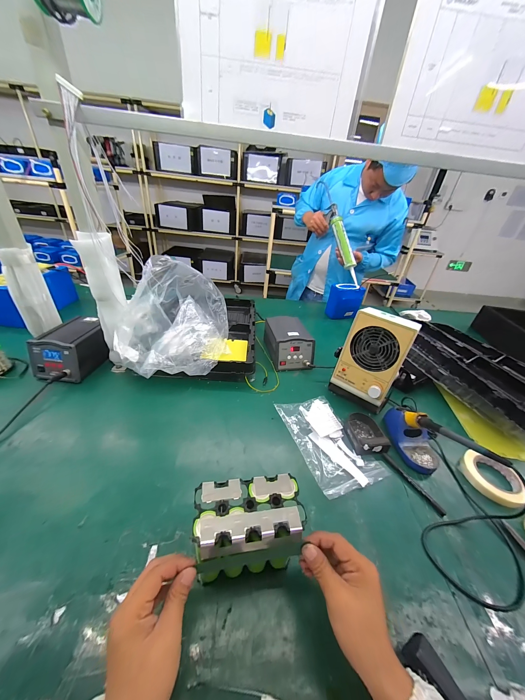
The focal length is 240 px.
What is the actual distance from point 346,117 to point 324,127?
40 millimetres

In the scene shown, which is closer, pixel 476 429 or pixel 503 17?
pixel 503 17

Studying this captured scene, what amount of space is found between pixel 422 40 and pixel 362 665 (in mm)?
812

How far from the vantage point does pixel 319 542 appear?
0.307m

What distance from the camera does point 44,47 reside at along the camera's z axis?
394mm

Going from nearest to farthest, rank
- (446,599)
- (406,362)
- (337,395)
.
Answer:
(446,599) < (337,395) < (406,362)

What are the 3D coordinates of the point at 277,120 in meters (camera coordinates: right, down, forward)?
(0.027, -0.406, 0.431)

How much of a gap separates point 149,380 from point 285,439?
0.406 meters

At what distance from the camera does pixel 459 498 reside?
490 millimetres

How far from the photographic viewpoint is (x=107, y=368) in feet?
2.253

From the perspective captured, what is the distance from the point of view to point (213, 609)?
1.060ft

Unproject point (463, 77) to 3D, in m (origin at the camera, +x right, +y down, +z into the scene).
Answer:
(0.324, -0.440, 0.392)

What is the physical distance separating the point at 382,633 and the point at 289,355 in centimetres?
57.9

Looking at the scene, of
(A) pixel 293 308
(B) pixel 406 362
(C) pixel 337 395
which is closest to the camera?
(C) pixel 337 395

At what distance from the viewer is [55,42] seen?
403 mm

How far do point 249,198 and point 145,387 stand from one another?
2354mm

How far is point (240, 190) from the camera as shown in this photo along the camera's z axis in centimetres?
233.9

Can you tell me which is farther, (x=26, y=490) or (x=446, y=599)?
(x=26, y=490)

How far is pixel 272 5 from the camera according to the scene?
36.0 cm

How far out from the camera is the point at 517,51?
0.379 meters

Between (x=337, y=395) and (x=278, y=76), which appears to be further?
(x=337, y=395)

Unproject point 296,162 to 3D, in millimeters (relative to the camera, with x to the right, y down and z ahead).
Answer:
(306, -1676, 2179)

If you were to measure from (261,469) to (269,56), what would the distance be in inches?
28.29
